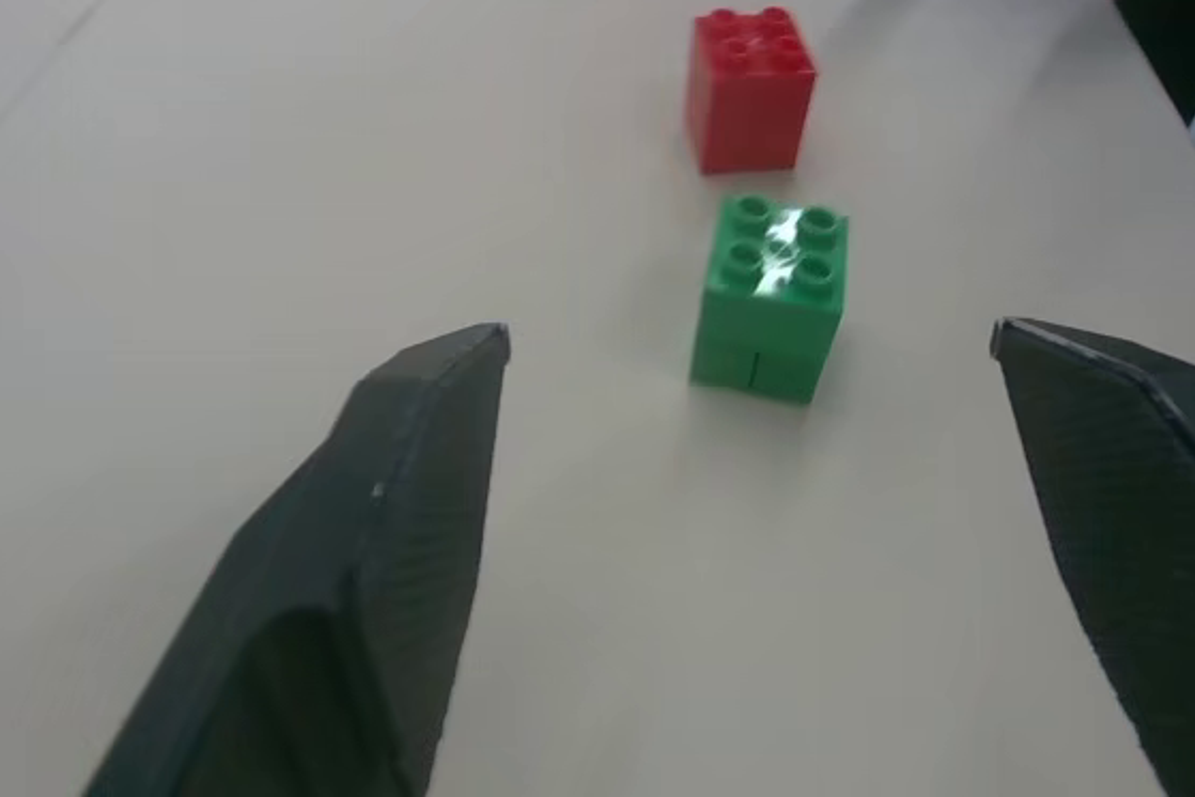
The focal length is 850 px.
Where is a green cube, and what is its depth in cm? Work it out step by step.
Pixel: (777, 263)
Opposite edges: (755, 389), (790, 208)
Apparent size = sqrt((790 - 755)^2 + (389 - 208)^2) = 184 px
Actual size: about 4.2 cm
Depth = focal length * actual size / apparent size = 850 * 4.2 / 184 = 19.4 cm
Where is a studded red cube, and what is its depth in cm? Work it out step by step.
Pixel: (753, 71)
Opposite edges: (751, 16), (751, 169)
Apparent size = 169 - 16 = 153 px
Actual size: about 4.4 cm
Depth = focal length * actual size / apparent size = 850 * 4.4 / 153 = 24.4 cm
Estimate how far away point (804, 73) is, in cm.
22.6
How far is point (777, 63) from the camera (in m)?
0.230
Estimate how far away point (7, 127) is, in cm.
26.0
